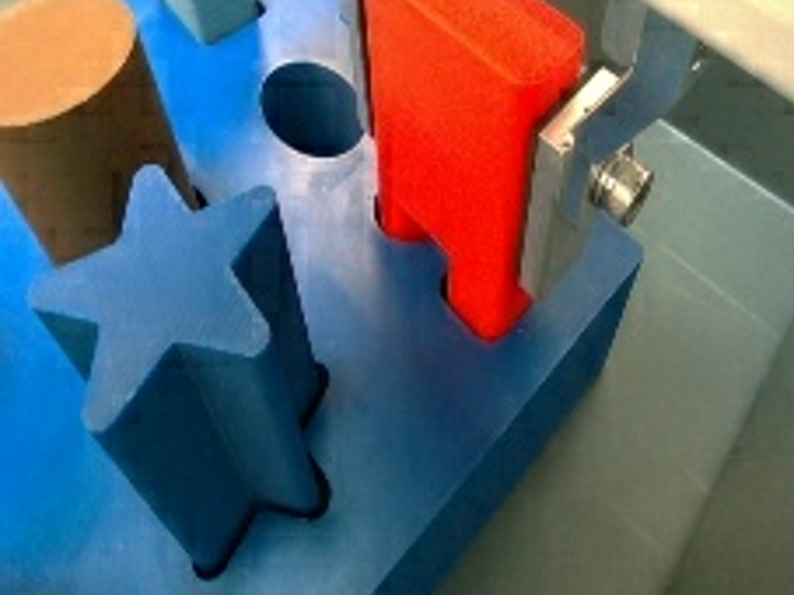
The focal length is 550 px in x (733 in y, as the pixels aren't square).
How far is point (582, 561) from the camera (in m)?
0.171
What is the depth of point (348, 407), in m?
0.138
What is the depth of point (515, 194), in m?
0.115
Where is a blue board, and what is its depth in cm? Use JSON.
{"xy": [424, 428], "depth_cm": 13.6}
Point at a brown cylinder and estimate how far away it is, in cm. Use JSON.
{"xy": [82, 110], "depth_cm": 11.8}
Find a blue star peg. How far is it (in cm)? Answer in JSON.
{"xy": [187, 334], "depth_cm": 9.2}
